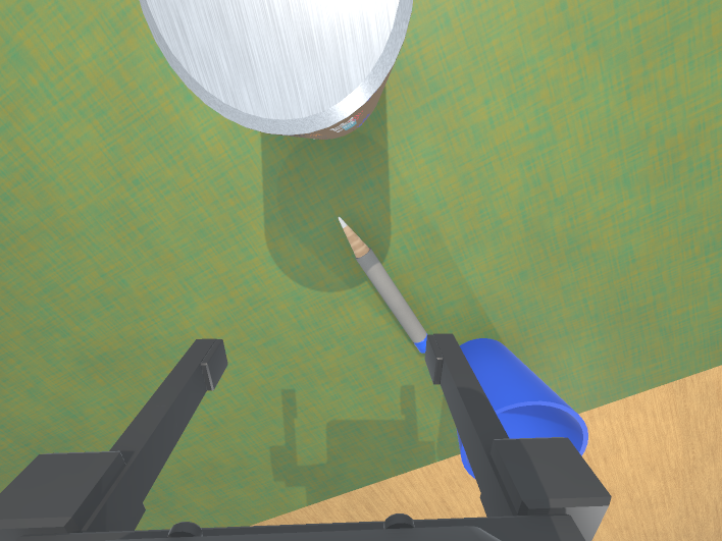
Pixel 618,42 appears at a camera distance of 6.8 inches.
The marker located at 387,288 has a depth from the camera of 8.6 inches.
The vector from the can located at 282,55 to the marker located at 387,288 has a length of 6.2 inches.
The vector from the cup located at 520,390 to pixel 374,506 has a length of 70.3 inches.
